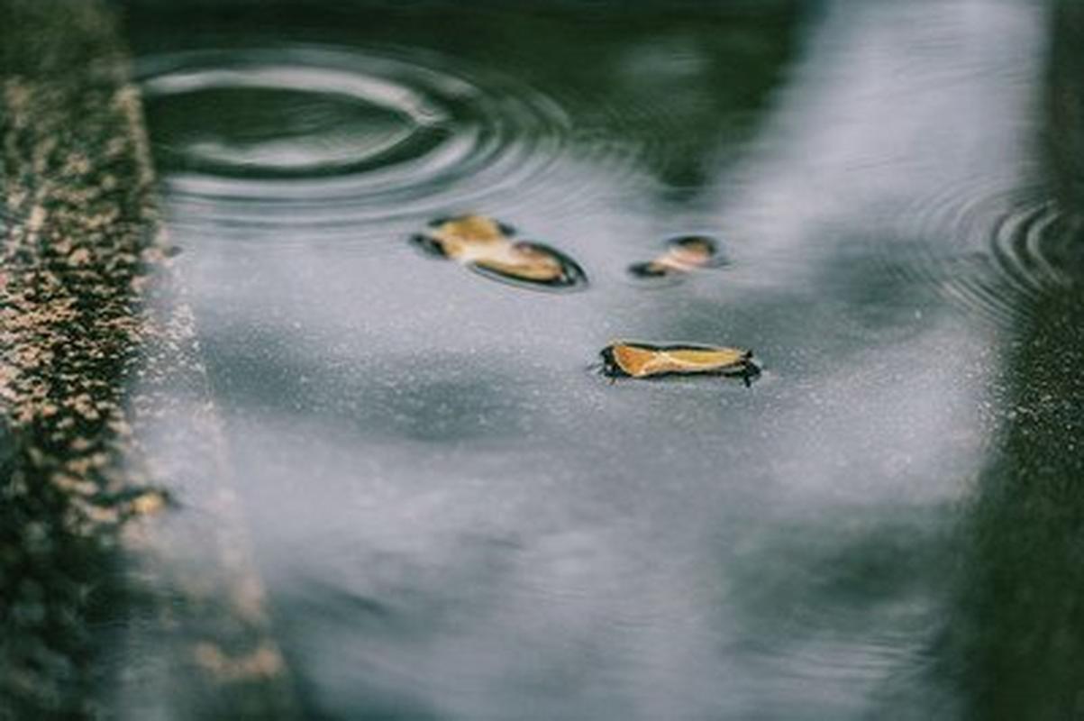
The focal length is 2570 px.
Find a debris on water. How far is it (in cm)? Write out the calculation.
Pixel: (500, 254)
Opposite edges: (413, 236), (587, 279)
Size in pixels = sqrt((587 - 413)^2 + (279 - 236)^2) = 179 px
Actual size: about 5.5 cm
Depth = focal length * actual size / size in pixels = 2570 * 5.5 / 179 = 79.0 cm
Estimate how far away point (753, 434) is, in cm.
69.5
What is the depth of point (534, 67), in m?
0.929
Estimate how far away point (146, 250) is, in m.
0.785
